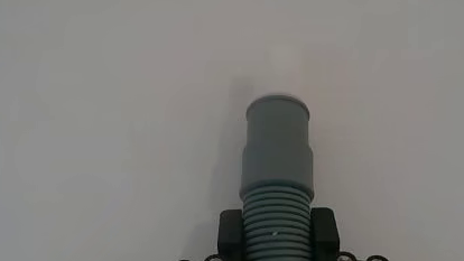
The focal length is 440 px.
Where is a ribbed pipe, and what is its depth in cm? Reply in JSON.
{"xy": [278, 259], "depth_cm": 15.3}
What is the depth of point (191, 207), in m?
0.188
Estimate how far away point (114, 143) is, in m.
0.206
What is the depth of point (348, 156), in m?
0.187
